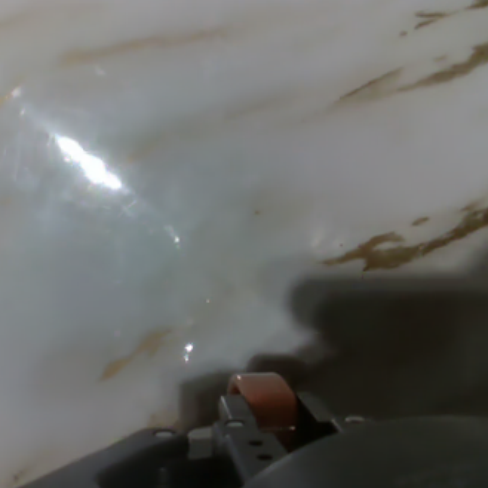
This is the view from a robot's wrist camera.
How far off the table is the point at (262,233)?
0 millimeters
